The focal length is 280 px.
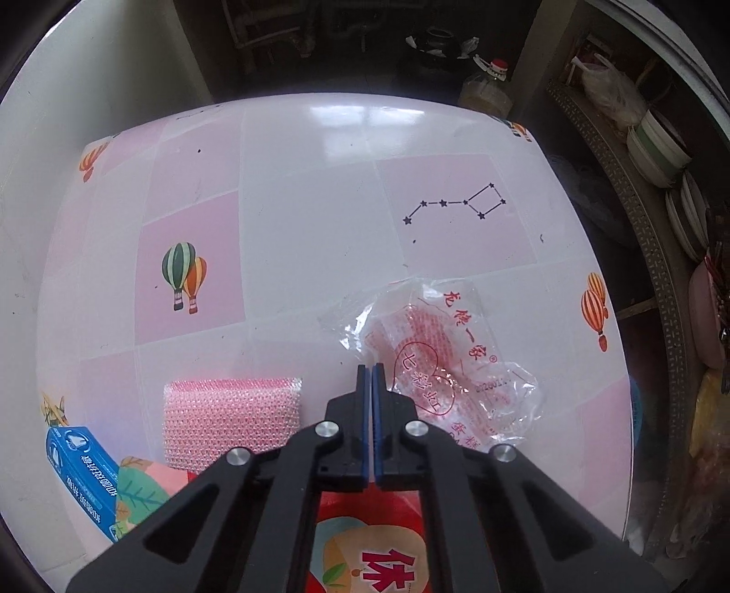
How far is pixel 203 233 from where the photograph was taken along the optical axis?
0.15 m

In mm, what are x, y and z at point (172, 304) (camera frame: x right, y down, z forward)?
(-115, -1, 139)

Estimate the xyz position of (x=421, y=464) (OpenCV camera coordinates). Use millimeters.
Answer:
(16, 45, 69)

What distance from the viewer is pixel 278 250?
14.9 cm

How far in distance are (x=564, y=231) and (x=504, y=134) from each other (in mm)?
97

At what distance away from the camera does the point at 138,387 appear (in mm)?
125

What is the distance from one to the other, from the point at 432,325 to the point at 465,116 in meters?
0.18

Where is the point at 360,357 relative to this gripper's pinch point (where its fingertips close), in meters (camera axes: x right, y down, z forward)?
(-0.002, -0.009, 0.005)

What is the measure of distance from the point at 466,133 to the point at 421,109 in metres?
0.04

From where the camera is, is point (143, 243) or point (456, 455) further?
point (143, 243)

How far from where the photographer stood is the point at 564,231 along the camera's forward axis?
0.16 metres

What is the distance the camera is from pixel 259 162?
6.48 inches

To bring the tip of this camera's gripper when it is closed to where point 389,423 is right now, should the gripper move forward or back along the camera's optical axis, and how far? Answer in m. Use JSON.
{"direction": "back", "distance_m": 0.046}

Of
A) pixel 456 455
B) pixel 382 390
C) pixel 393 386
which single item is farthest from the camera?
pixel 393 386

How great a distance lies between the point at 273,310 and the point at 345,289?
3.9 centimetres

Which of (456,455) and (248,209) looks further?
(248,209)

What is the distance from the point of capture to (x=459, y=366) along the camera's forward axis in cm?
13.2

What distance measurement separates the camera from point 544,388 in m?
0.14

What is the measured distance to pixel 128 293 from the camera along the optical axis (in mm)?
138

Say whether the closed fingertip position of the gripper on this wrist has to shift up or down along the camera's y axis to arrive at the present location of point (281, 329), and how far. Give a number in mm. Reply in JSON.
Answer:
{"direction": "up", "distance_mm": 23}

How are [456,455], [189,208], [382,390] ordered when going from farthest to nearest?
[189,208] → [382,390] → [456,455]

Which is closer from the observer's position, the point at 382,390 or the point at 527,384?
the point at 382,390

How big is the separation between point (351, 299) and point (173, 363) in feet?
0.36

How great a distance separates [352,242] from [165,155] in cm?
18.7

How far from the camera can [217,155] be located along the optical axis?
166 mm

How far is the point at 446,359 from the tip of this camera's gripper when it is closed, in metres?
0.04

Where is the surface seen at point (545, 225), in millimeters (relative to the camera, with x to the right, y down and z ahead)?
(127, -57, 162)
